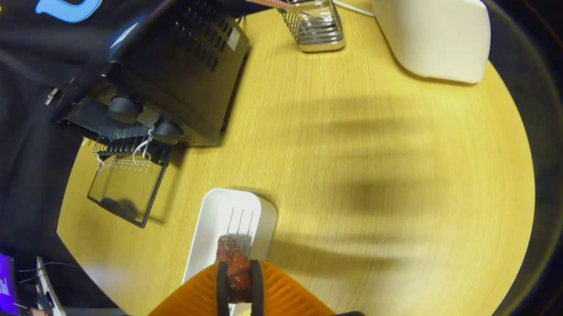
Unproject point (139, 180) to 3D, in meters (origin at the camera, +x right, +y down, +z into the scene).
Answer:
(-0.253, 0.043, 0.349)

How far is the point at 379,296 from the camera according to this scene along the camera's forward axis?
6.38 inches

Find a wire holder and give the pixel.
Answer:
(313, 19)

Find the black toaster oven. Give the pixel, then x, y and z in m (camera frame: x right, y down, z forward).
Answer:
(175, 67), at (-0.112, -0.120, 0.215)

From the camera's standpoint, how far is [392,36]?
24.3 cm

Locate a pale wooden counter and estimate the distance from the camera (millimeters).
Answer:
[375, 192], 210 millimeters

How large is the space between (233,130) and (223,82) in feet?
0.27

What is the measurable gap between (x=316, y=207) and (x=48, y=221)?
1305mm

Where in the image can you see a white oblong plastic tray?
[219, 230]

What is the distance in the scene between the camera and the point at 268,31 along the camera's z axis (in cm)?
39.7

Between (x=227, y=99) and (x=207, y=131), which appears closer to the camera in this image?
(x=207, y=131)

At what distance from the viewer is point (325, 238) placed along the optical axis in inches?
8.33

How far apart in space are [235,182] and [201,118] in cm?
10.0

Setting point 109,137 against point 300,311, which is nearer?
point 300,311

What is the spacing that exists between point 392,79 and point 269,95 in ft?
0.57

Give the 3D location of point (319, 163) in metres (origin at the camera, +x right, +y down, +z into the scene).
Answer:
(0.042, 0.006, 0.245)

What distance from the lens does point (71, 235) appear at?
440 millimetres

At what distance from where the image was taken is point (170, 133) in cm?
24.2

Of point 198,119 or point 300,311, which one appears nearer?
point 300,311

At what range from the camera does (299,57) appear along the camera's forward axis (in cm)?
32.8

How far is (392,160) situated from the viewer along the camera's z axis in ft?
0.71
